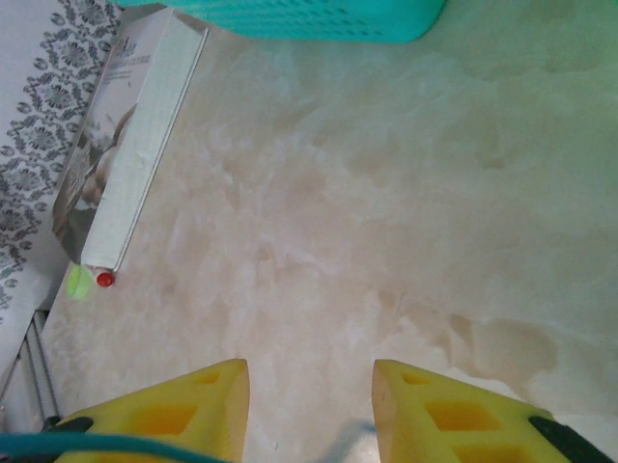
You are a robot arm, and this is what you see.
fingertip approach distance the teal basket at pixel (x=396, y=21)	14 centimetres
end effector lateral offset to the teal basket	4 centimetres to the right
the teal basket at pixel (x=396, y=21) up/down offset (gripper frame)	9 centimetres up
